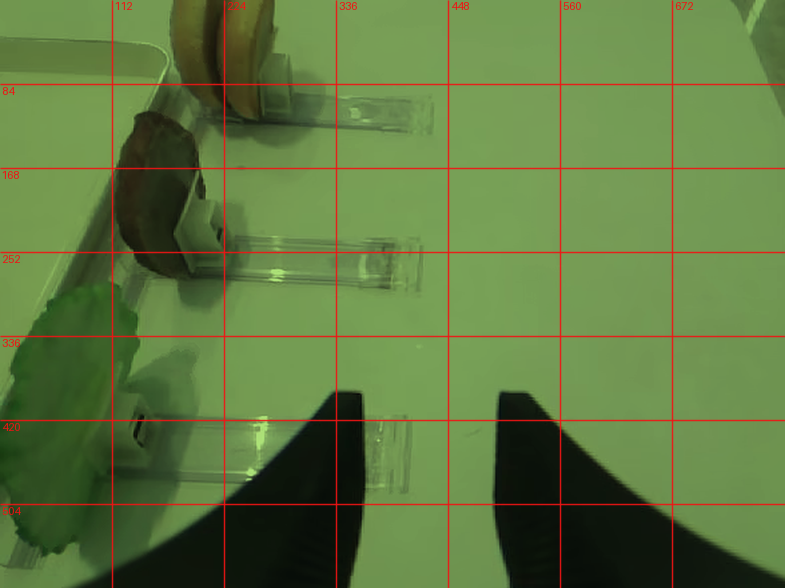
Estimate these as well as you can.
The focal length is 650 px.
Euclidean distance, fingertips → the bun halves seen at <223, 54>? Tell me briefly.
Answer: About 37.6 centimeters.
